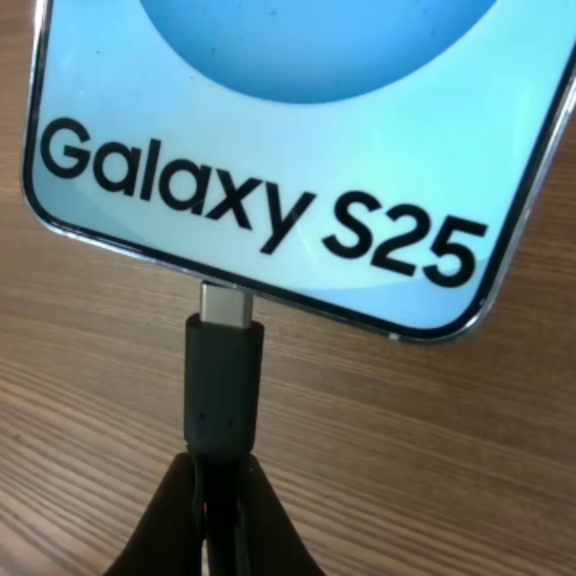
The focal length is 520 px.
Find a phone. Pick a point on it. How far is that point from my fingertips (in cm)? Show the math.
Where the fingertips would meet: pixel (216, 477), depth ≈ 9.5 cm
Phone: pixel (303, 112), depth ≈ 6.6 cm
Forward = object depth - fingertip depth = 6.6 - 9.5 = -2.9 cm
Right of the fingertips ≈ 1.1 cm
Down from the fingertips ≈ -5.7 cm
Total distance = sqrt(forward^2 + right^2 + down^2) = sqrt((-2.9)^2 + 1.1^2 + (-5.7)^2) = 6.5 cm
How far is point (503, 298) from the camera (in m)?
0.244
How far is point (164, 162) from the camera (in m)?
0.072
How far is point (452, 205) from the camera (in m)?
0.063
